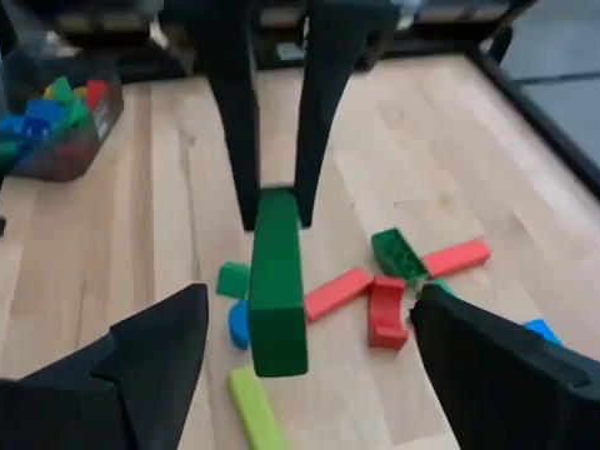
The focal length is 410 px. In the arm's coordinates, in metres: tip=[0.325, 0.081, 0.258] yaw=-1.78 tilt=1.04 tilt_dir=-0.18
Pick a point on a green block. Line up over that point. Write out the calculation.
Green block: at (278, 324)
Where the gripper would land: (315, 297)
Gap right in the picture ≈ -0.010 m
Gap up in the picture ≈ -0.010 m
Picture right, in the arm's axes = (cos(yaw), sin(yaw)) = (cos(-1.78), sin(-1.78)) = (-0.208, -0.978)
Picture up, in the arm's axes = (-sin(yaw), cos(yaw)) = (0.978, -0.208)
Move = gap right × picture right + gap up × picture up = -0.010 × (-0.208, -0.978) + (-0.010) × (0.978, -0.208) = (-0.008, 0.012) m
Target = tip + move = (0.325, 0.081) + (-0.008, 0.012) = (0.317, 0.093) m
Length of the move = √((-0.008)² + 0.012²) = 0.014 m
Lined up already (within 0.02 m)? 0.014 < 0.02, so yes
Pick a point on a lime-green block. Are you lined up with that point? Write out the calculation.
Lime-green block: at (250, 406)
Where the gripper would land: (315, 297)
Gap right in the picture ≈ -0.044 m
Gap up in the picture ≈ 0.041 m, after correcting for the viewing angle (in raw pixels, the point is below the landing spot)
Picture right, in the arm's axes = (cos(yaw), sin(yaw)) = (cos(-1.78), sin(-1.78)) = (-0.208, -0.978)
Picture up, in the arm's axes = (-sin(yaw), cos(yaw)) = (0.978, -0.208)
Move = gap right × picture right + gap up × picture up = -0.044 × (-0.208, -0.978) + 0.041 × (0.978, -0.208) = (0.049, 0.035) m
Target = tip + move = (0.325, 0.081) + (0.049, 0.035) = (0.374, 0.116) m
Length of the move = √(0.049² + 0.035²) = 0.060 m
Lined up (within 0.02 m)? 0.060 ≥ 0.02, so no
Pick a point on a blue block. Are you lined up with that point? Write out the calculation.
Blue block: at (233, 320)
Where the gripper would land: (315, 297)
Gap right in the picture ≈ -0.063 m
Gap up in the picture ≈ 0.112 m, after correcting for the viewing angle (in raw pixels, the point is below the landing spot)
Picture right, in the arm's axes = (cos(yaw), sin(yaw)) = (cos(-1.78), sin(-1.78)) = (-0.208, -0.978)
Picture up, in the arm's axes = (-sin(yaw), cos(yaw)) = (0.978, -0.208)
Move = gap right × picture right + gap up × picture up = -0.063 × (-0.208, -0.978) + 0.112 × (0.978, -0.208) = (0.123, 0.038) m
Target = tip + move = (0.325, 0.081) + (0.123, 0.038) = (0.448, 0.119) m
Length of the move = √(0.123² + 0.038²) = 0.129 m
Lined up (within 0.02 m)? 0.129 ≥ 0.02, so no
